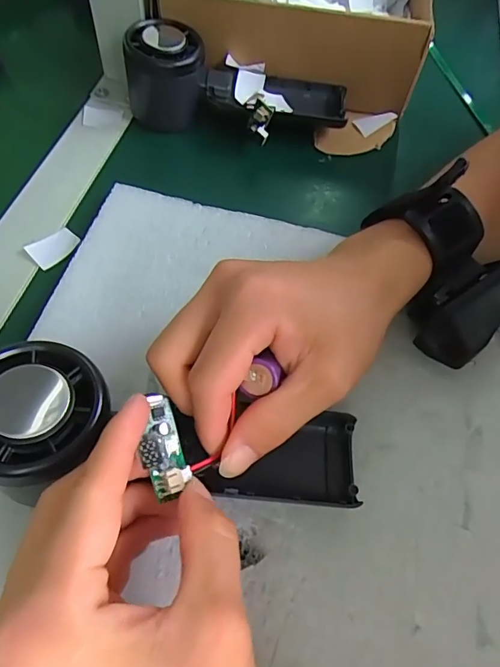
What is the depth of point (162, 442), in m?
0.17
